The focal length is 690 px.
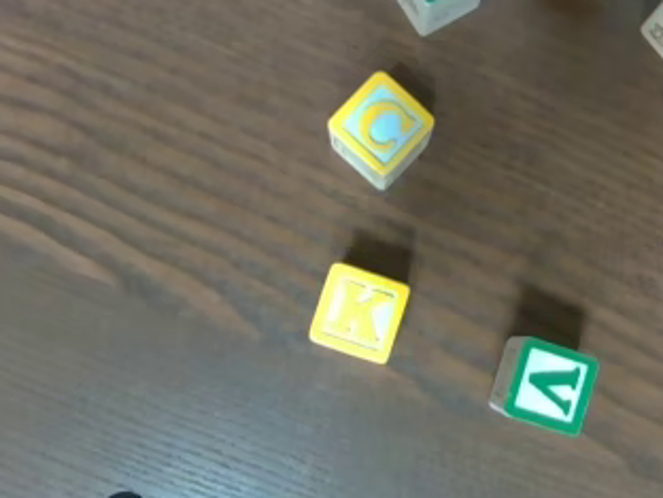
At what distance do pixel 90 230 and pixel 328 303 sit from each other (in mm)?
106

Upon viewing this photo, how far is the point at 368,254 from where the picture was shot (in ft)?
0.93

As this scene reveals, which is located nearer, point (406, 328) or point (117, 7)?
point (406, 328)

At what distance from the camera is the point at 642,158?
283mm

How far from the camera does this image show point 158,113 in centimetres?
29.6

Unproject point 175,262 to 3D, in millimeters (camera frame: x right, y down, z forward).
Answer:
(-62, 6, 288)

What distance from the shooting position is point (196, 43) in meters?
0.30

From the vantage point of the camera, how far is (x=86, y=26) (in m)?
0.30

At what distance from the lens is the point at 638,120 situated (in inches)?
11.25

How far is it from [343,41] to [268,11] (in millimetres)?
33

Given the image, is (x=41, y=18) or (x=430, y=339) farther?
(x=41, y=18)

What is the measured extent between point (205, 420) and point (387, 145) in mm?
130

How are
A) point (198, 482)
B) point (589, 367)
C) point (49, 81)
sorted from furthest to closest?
point (49, 81) → point (198, 482) → point (589, 367)

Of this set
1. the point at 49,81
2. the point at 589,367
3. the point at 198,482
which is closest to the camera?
the point at 589,367

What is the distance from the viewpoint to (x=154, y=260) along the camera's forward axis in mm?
289

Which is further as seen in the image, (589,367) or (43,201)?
(43,201)

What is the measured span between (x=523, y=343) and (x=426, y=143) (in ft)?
0.29

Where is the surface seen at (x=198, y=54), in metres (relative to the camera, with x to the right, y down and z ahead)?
(-0.053, -0.080, 0.299)

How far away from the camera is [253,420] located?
0.915ft

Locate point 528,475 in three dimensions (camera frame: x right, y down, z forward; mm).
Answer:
(80, 93, 270)

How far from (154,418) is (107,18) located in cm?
16.4

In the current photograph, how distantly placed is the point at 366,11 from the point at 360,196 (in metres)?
0.08

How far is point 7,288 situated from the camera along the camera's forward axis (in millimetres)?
290
